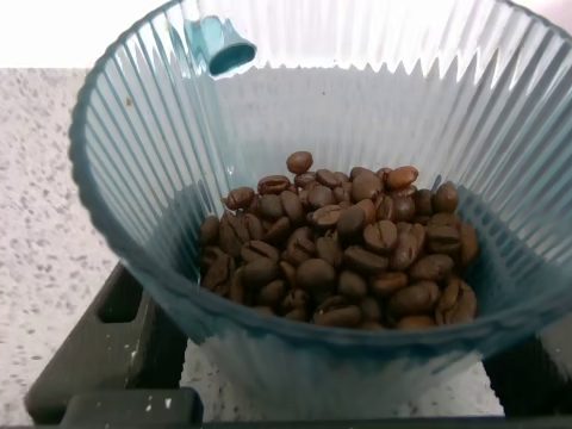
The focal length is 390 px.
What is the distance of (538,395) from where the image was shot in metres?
0.074

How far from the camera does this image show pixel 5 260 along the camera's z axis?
0.588 feet

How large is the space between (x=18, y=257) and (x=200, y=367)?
0.350 feet

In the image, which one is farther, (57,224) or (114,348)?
(57,224)

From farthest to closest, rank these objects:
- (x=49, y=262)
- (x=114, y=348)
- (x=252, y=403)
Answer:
(x=49, y=262) > (x=252, y=403) > (x=114, y=348)

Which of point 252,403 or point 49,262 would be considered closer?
point 252,403

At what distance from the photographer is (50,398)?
0.210ft

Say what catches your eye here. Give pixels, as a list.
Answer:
- cup (361, 190)
- solid (339, 257)

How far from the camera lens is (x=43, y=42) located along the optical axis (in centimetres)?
26.4

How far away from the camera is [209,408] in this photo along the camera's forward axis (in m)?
0.136

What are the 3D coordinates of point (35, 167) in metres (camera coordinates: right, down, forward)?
(-0.142, -0.027, 0.216)

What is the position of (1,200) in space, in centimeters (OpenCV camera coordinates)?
(-15.0, -0.7, 20.2)

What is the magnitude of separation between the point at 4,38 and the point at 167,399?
308mm

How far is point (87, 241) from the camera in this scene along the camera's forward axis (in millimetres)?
184

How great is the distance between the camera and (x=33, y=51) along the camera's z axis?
270 mm

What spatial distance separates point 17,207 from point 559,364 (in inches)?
9.10

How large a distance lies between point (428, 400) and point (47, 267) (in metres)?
0.170

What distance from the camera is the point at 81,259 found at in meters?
0.178
